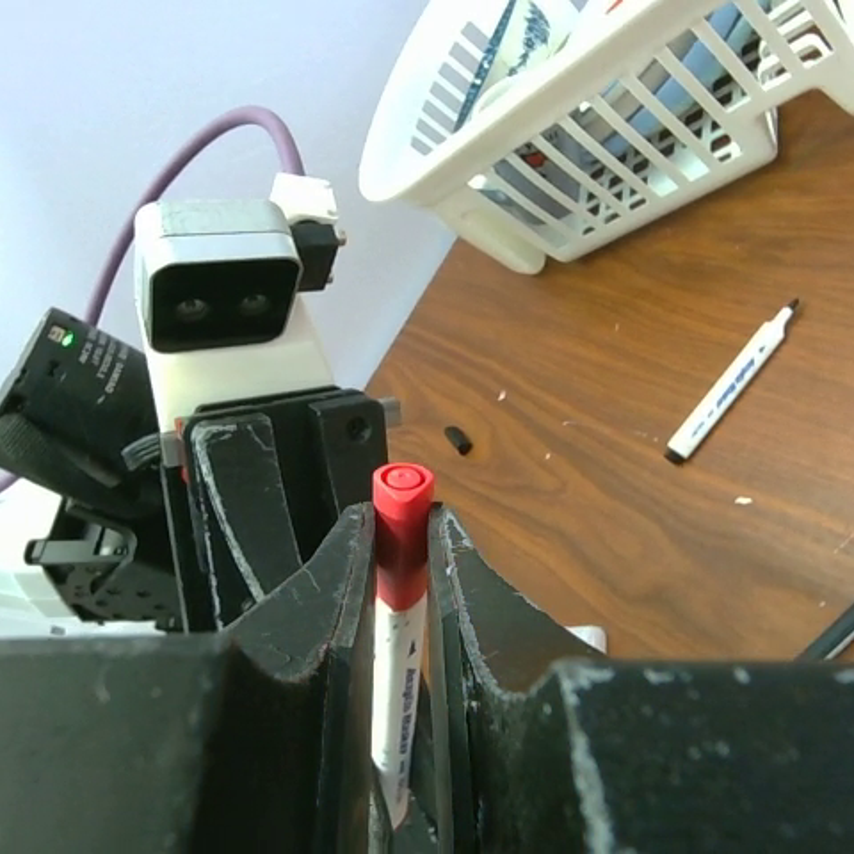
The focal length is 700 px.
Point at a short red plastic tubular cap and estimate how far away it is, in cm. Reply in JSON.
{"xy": [401, 488], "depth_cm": 13.8}
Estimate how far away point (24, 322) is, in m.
0.63
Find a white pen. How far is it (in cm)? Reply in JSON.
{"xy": [764, 342], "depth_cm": 38.7}
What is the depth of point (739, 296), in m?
0.42
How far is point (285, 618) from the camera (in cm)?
8.7
